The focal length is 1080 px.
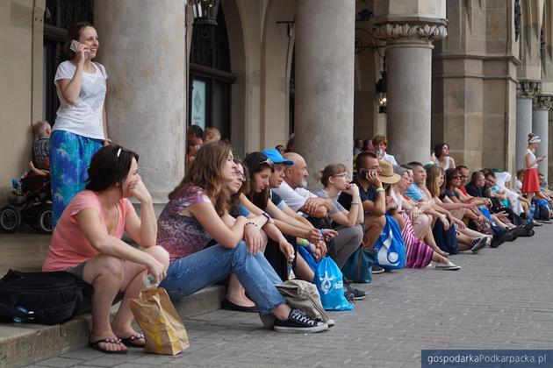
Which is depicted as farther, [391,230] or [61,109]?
[391,230]

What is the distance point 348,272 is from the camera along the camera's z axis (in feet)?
31.7

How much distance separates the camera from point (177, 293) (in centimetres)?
682

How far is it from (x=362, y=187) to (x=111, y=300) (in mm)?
5044

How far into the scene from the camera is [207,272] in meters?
6.73

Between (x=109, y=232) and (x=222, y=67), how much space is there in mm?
15041

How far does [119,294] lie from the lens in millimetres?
6125

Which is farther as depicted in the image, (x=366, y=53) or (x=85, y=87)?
(x=366, y=53)

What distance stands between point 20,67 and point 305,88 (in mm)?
3666

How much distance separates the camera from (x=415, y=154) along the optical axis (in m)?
16.6

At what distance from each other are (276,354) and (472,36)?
1635 cm

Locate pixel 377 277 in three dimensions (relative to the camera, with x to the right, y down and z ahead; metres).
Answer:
(0.98, 0.90, 10.41)

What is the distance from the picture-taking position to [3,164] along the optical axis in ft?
41.7

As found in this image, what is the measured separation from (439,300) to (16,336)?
4228 mm

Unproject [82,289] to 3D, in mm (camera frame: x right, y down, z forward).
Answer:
(-1035, 566, 5770)

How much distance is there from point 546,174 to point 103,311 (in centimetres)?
2770

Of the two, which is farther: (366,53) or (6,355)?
(366,53)

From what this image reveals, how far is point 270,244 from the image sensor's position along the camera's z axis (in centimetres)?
792

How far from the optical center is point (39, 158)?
12.7m

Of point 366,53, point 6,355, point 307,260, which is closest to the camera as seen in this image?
point 6,355

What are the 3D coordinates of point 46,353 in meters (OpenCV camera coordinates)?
(-1.21, 0.89, 5.67)

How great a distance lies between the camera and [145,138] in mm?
7934

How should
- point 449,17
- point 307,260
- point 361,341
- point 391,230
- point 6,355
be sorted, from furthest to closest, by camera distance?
point 449,17, point 391,230, point 307,260, point 361,341, point 6,355
